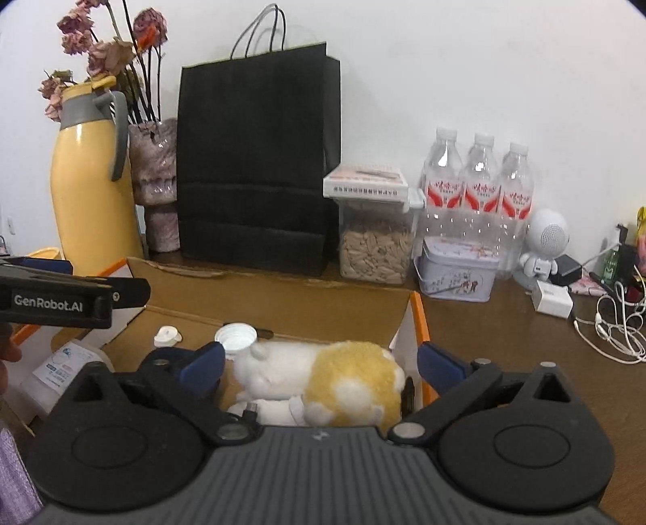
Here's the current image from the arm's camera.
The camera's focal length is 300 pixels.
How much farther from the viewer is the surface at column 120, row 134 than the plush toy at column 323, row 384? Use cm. 14
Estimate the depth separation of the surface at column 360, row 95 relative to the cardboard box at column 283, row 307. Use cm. 14
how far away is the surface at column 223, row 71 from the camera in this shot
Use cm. 36
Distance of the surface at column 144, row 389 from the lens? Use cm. 7
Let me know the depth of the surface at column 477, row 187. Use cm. 40
